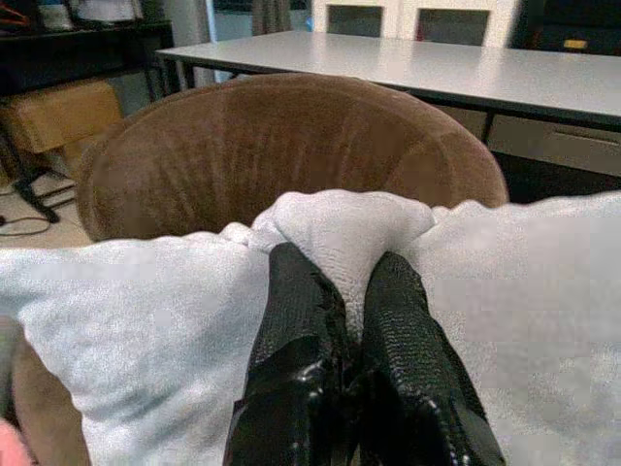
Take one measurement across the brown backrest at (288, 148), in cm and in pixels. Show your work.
Physical size: about 73.4 cm
Edge pixels: (83, 167), (466, 133)
Apparent size = sqrt((466 - 83)^2 + (167 - 133)^2) = 385 px
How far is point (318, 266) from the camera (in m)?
0.08
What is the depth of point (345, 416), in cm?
6.1
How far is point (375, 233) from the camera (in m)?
0.09
